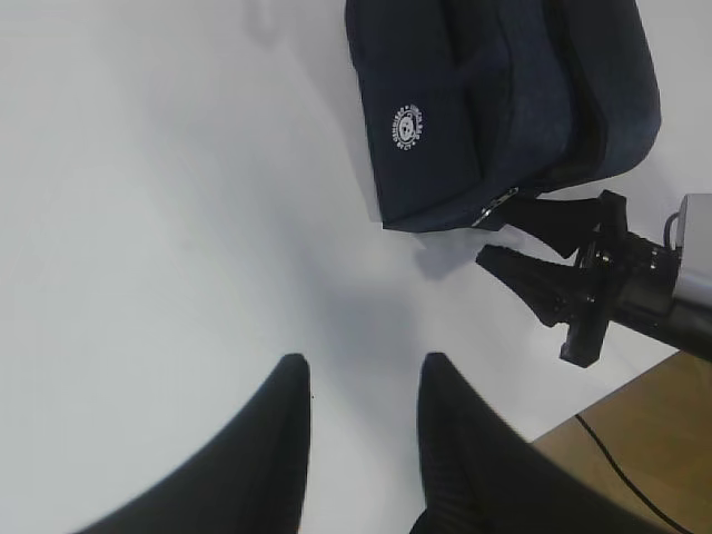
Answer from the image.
Q: Less than 30mm between the lens and the surface at <253, 487>?
(A) No (B) Yes
A: A
Q: Give an estimate of the distance between the surface at <2, 305> and the surface at <225, 461>.
(A) 381mm (B) 125mm (C) 665mm (D) 218mm
A: A
Q: Between the surface at <245, 304> and the surface at <640, 296>, what's closest to the camera?
(A) the surface at <640, 296> (B) the surface at <245, 304>
A: A
Q: Guess how far the surface at <282, 309> is from the lens.
(A) 929mm (B) 438mm (C) 206mm (D) 1970mm
A: B
Q: Could you tell me how far apart the surface at <253, 487> and the surface at <683, 329> really are?
(A) 144mm (B) 300mm (C) 623mm (D) 1296mm
A: B
Q: quick q: the surface at <2, 305> farther from cam than the surface at <225, 461>?
(A) Yes (B) No
A: A
